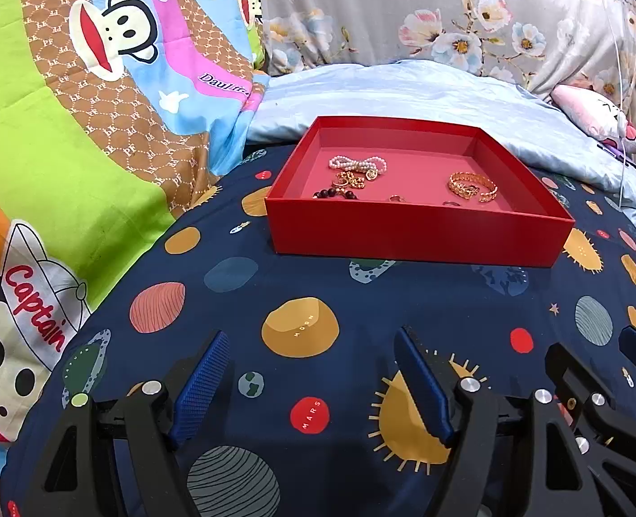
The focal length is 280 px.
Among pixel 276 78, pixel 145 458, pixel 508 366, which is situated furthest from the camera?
pixel 276 78

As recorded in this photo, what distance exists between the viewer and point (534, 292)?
15.9cm

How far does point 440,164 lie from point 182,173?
324 mm

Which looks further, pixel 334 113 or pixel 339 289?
pixel 334 113

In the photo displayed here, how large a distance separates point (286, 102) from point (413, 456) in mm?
546

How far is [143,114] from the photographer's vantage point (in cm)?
27.8

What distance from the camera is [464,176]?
0.287m

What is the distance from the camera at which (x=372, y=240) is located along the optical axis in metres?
0.187

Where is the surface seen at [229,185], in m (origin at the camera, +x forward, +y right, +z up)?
(0.309, -0.105, 0.088)

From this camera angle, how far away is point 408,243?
0.598 feet

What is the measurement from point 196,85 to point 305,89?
291 millimetres

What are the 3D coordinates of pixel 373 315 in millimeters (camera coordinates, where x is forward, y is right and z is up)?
(164, 34, -35)

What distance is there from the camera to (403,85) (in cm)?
66.2

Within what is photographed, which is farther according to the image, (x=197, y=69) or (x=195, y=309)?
(x=197, y=69)

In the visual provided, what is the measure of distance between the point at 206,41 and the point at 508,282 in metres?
0.719

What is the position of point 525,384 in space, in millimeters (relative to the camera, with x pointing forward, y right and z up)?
(115, 123, -74)

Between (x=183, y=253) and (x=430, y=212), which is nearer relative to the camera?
(x=430, y=212)

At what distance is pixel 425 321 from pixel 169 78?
52.9cm

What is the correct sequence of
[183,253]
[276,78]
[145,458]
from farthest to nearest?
[276,78], [183,253], [145,458]

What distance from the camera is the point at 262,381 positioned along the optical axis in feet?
0.444

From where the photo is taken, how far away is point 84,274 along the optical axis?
6.74 inches

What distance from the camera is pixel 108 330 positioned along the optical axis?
15.8cm

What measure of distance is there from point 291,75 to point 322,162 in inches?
25.55
